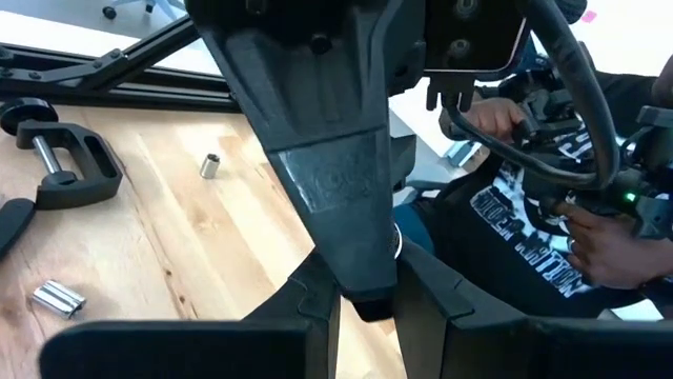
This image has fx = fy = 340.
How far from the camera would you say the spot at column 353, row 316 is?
36.4 centimeters
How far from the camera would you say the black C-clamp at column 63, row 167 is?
29.7 centimeters
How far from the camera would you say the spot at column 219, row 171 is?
41.3 centimeters
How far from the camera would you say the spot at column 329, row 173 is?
7.9 centimeters
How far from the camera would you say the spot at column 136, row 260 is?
28.3 centimeters
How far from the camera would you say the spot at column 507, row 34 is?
13.5 centimeters
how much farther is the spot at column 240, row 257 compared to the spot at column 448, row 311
27.9 centimeters
